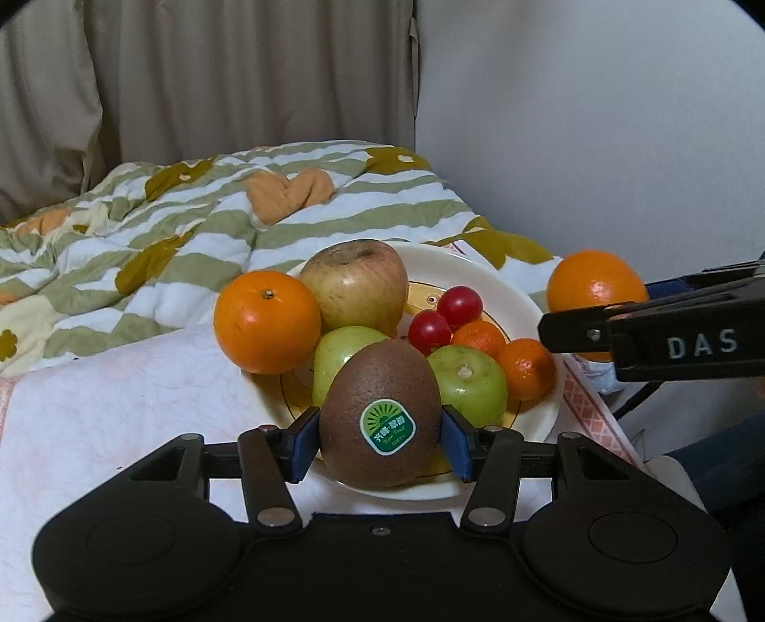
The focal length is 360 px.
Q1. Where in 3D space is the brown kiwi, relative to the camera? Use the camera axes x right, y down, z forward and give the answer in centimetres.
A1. (0.0, 3.0, 12.9)

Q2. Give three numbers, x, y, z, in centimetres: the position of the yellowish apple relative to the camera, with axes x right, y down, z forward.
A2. (-1.4, -2.6, 20.1)

